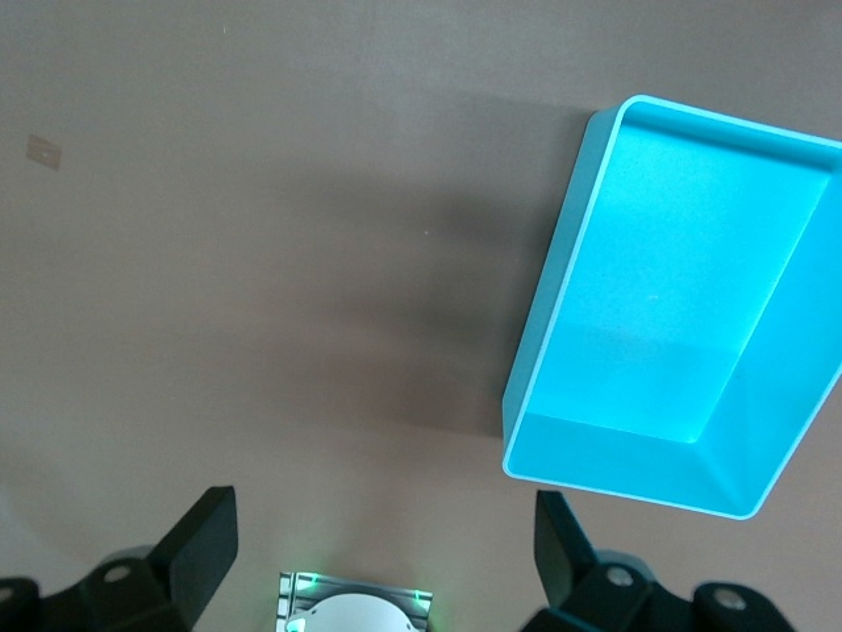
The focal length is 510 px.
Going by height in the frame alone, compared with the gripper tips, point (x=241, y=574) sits lower.
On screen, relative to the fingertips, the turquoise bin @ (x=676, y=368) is higher.
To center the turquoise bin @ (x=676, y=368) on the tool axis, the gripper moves 0.271 metres right and 0.032 metres down.
